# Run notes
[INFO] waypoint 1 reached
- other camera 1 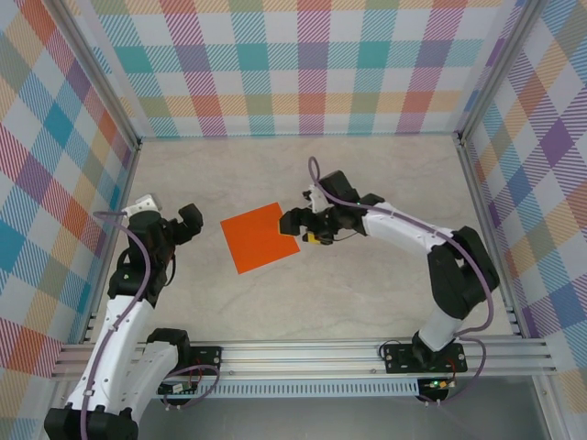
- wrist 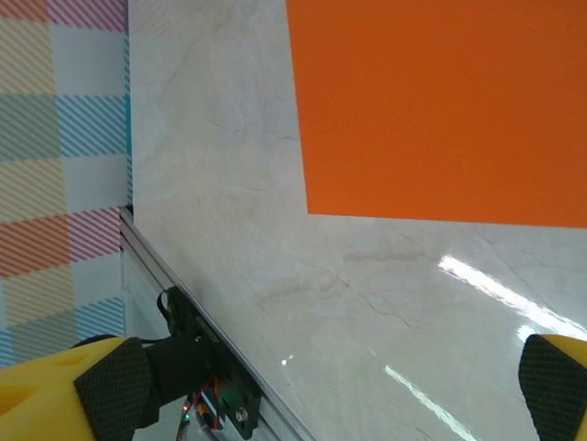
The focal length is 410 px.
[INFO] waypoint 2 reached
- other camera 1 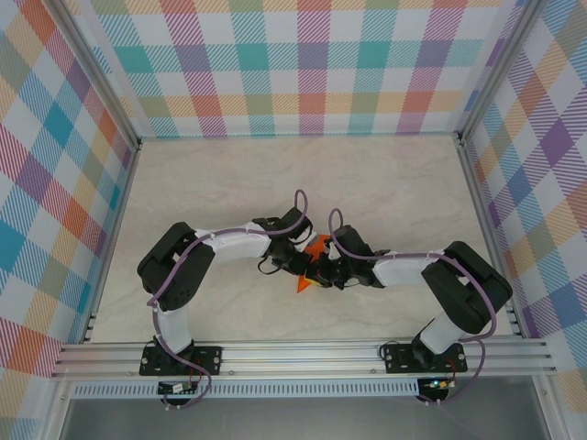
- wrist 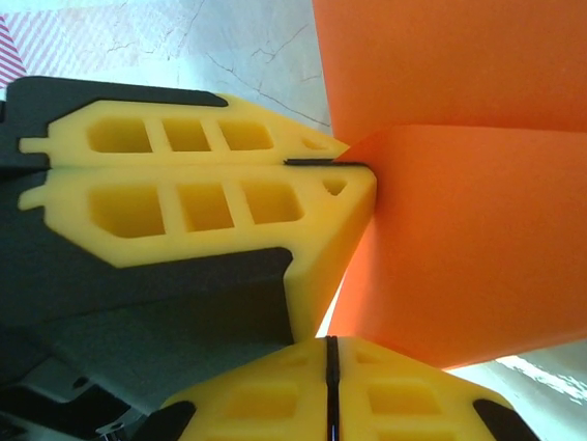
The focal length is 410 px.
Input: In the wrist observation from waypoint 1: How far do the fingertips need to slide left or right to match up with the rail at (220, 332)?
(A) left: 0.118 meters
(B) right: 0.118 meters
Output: (A) left: 0.118 meters
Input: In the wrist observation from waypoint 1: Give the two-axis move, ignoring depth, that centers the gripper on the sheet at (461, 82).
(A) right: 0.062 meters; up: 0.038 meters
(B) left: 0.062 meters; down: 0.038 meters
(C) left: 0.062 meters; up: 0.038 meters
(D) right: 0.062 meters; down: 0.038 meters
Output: (A) right: 0.062 meters; up: 0.038 meters
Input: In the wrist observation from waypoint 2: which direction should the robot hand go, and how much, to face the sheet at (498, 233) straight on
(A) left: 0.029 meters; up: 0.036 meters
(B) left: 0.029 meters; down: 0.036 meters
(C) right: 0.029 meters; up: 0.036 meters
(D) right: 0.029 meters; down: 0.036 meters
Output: (C) right: 0.029 meters; up: 0.036 meters
